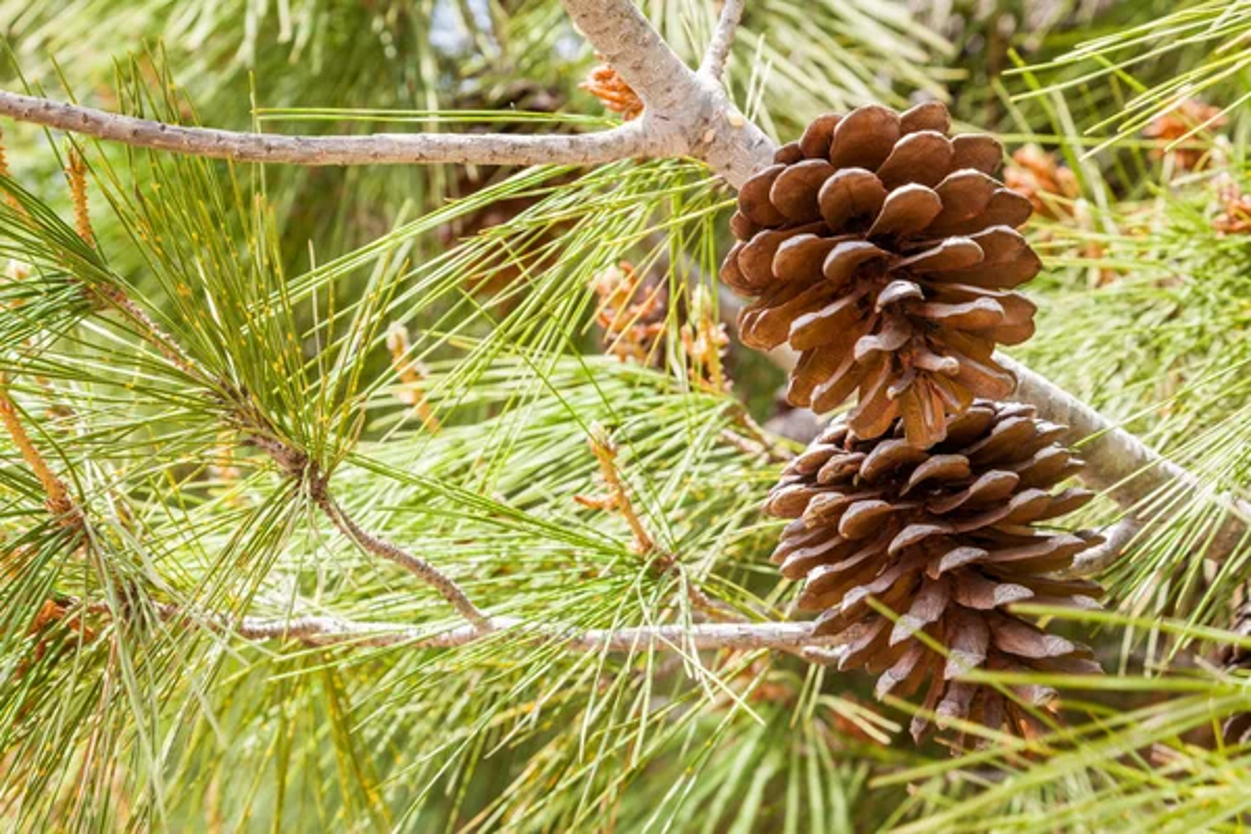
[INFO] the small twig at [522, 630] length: 0.162 meters
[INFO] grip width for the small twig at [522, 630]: 0.005 meters
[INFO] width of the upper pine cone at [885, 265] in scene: 0.066 meters
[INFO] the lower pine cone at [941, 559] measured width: 0.081 meters
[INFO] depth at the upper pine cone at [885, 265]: 0.465 meters
